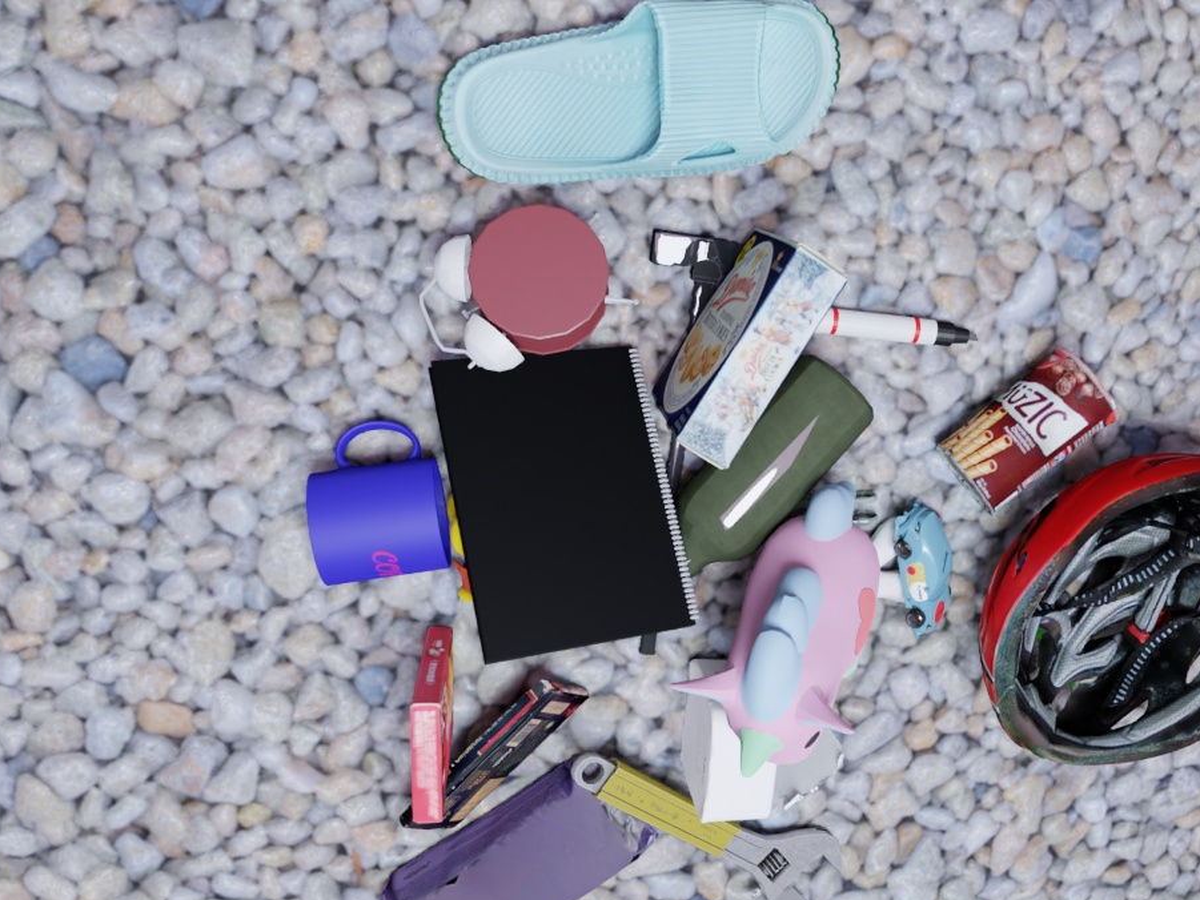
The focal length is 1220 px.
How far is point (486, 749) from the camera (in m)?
0.919
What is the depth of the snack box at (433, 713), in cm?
87.1
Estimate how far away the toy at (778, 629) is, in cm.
84.1
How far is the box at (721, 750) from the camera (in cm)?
94.5
